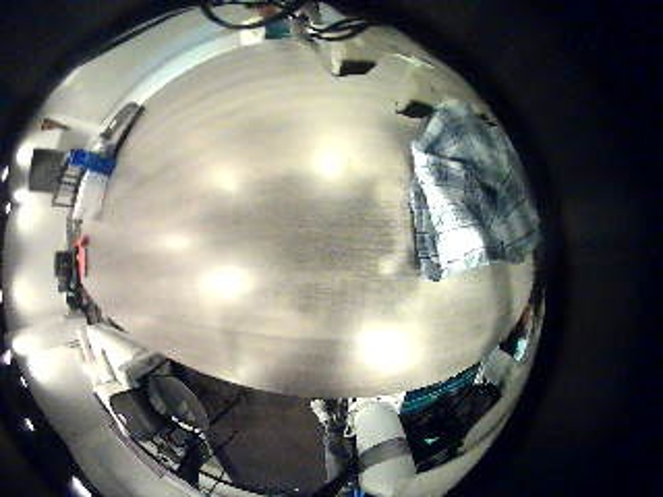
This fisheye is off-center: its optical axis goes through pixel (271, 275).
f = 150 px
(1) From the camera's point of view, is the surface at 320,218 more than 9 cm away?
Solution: Yes.
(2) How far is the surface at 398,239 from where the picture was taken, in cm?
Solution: 15.2 cm.
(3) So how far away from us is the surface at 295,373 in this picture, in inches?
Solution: 7.7 in.
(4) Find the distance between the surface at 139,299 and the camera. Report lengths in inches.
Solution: 11.2 in.
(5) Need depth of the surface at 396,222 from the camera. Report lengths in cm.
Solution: 15.2 cm.
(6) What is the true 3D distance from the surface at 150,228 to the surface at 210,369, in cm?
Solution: 30.3 cm.
